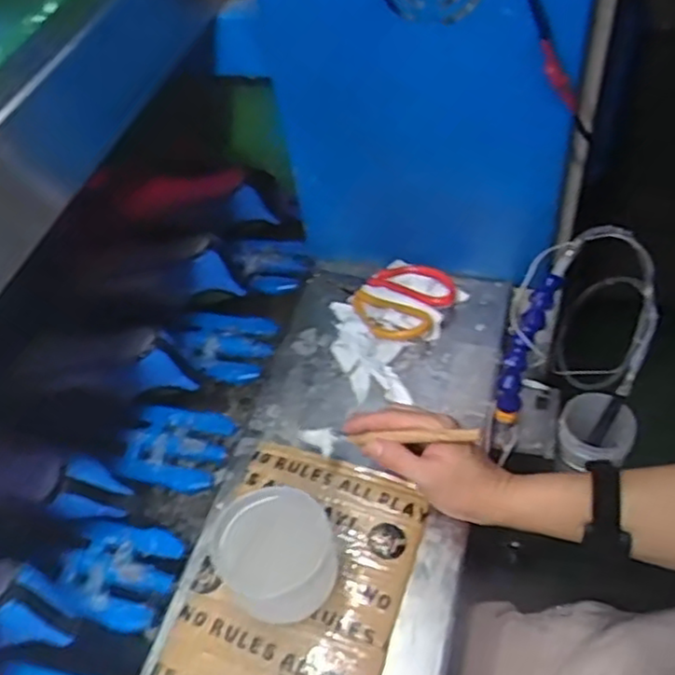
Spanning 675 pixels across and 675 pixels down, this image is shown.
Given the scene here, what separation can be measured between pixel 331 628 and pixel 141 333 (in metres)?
0.371

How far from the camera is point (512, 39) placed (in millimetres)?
631

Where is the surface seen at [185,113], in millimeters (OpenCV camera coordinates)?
(-176, -260, 801)

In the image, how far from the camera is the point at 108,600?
65.0 cm

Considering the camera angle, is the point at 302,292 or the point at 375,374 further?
the point at 302,292

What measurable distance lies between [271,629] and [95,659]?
0.592ft

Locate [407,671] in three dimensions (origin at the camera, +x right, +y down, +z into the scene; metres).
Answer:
(0.056, 0.265, 0.547)

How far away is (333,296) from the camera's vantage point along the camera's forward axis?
0.823 meters

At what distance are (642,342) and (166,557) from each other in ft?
1.762

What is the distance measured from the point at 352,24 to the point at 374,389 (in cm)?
35.1

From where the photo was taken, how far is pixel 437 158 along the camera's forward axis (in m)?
0.830

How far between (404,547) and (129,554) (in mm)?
273

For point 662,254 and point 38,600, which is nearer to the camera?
point 38,600

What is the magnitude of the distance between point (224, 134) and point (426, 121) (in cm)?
24.4

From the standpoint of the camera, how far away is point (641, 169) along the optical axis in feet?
2.743

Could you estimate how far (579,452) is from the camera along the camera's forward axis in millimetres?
720

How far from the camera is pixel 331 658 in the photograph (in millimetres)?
549

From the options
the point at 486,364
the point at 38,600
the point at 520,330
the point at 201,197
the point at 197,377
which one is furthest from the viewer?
the point at 201,197

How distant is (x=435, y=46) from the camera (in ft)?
2.064

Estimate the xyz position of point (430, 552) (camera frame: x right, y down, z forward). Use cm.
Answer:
(8.1, 18.7, 60.2)

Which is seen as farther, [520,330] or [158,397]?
[158,397]

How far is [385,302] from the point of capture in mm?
788

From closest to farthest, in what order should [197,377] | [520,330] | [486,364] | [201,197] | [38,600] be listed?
[38,600] → [520,330] → [486,364] → [197,377] → [201,197]
